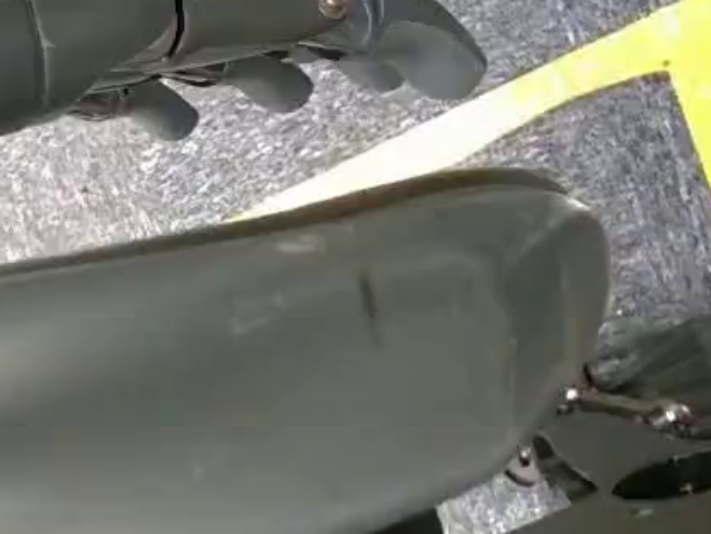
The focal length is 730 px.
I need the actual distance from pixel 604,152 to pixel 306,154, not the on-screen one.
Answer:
Close to 27.1 cm.
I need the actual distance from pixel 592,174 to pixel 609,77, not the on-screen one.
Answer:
Close to 7.7 cm.
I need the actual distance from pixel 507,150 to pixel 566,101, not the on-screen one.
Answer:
Close to 6.1 cm.
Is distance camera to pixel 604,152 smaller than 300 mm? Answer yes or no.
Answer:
No
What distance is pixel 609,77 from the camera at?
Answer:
The camera is 60.5 cm from pixel 609,77.
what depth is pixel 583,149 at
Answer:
Its depth is about 61.6 cm.
